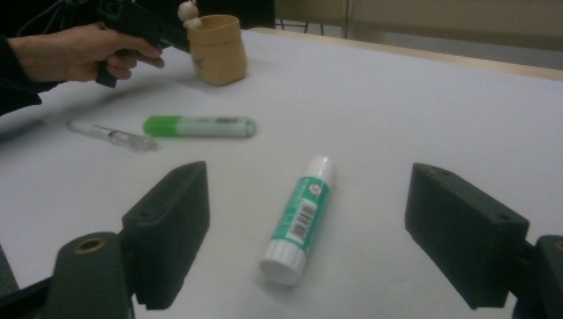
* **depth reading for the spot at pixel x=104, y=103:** 15.6 inches
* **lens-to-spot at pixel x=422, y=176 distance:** 3.6 inches
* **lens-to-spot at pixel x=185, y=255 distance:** 3.0 inches
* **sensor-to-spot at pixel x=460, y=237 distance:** 3.1 inches
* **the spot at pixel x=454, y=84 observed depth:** 14.1 inches
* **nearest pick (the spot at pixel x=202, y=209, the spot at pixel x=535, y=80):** The spot at pixel x=202, y=209
